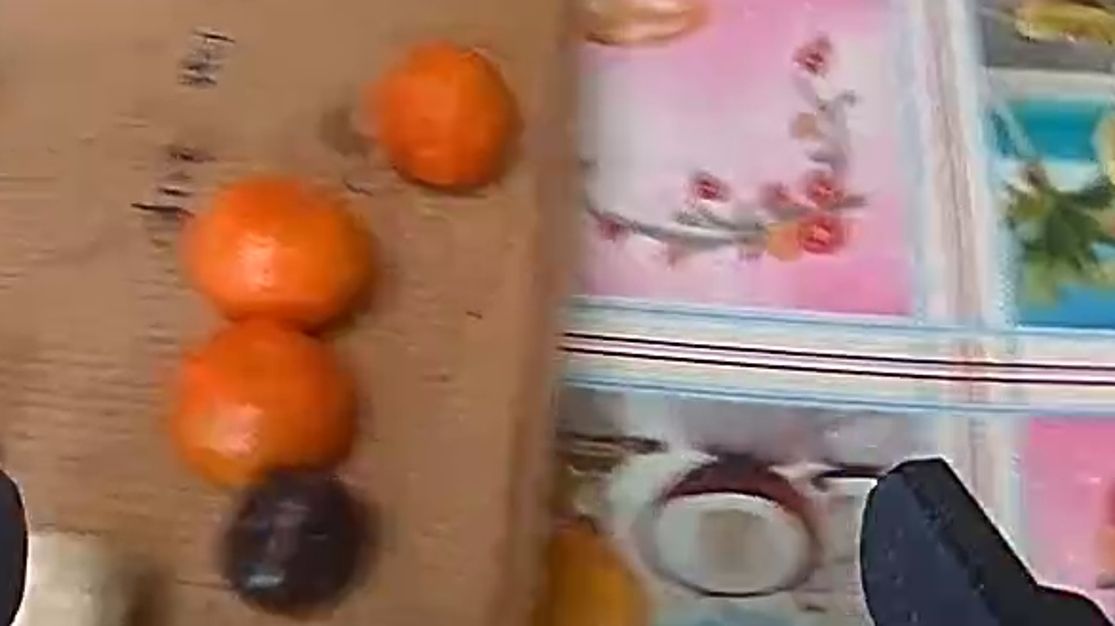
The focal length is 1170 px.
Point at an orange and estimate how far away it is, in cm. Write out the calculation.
Location: (265, 396)
Opposite edges: (169, 421), (350, 378)
Apparent span = √((350 − 169)² + (421 − 378)²) = 186 px
True span ≈ 3.5 cm
Depth = focal length × true span / apparent span = 1170 × 3.5 / 186 = 22.0 cm
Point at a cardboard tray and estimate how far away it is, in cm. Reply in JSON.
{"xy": [118, 37], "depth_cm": 32.9}
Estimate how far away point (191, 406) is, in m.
0.208
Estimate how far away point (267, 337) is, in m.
0.216
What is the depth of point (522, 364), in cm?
23.7
